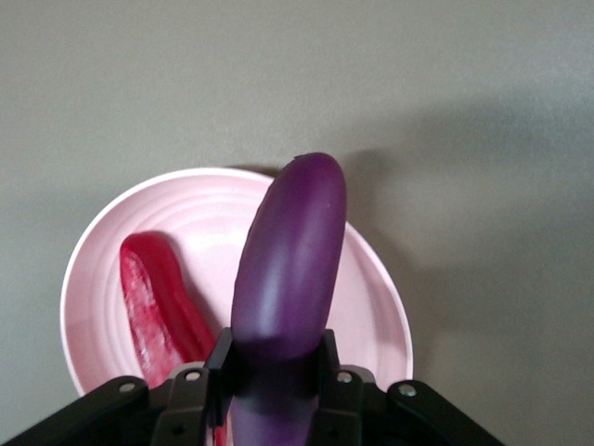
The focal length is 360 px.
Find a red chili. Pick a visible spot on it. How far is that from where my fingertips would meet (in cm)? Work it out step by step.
Where the fingertips would meet: at (277, 363), depth ~ 16.4 cm
Red chili: at (162, 308), depth ~ 18.6 cm
Forward = object depth - fingertip depth = 18.6 - 16.4 = 2.2 cm
Right of the fingertips ~ -6.1 cm
Down from the fingertips ~ -2.0 cm
Distance = sqrt(forward**2 + right**2 + down**2) = sqrt(2.2**2 + (-6.1)**2 + (-2.0)**2) = 6.8 cm
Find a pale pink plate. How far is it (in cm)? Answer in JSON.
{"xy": [371, 308], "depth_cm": 18.9}
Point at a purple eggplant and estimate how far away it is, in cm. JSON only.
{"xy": [289, 269], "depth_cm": 12.2}
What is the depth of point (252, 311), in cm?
12.7
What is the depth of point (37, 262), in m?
0.235
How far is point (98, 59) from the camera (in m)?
0.200
